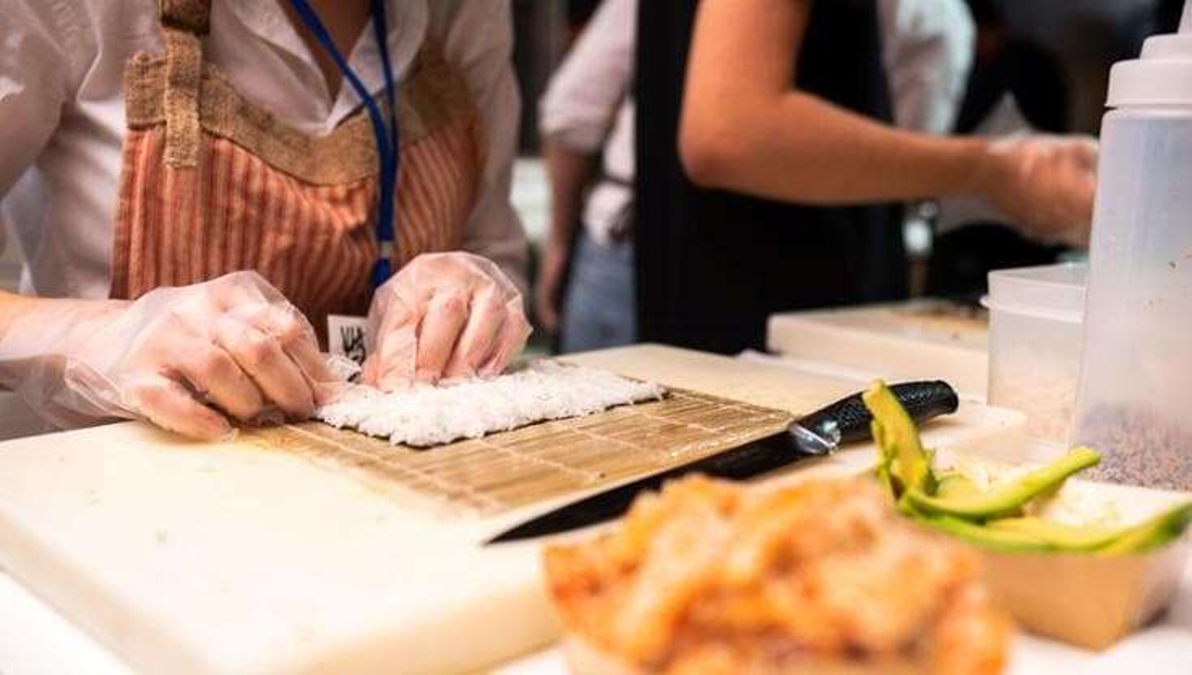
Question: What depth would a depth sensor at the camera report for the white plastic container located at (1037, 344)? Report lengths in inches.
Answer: approximately 41.5 inches

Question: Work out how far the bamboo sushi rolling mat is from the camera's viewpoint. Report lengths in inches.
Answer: approximately 36.1 inches

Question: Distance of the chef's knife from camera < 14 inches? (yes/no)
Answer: no

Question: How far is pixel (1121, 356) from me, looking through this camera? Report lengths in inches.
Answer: approximately 36.0 inches

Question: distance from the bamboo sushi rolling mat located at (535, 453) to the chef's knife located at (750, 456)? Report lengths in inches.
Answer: approximately 4.5 inches

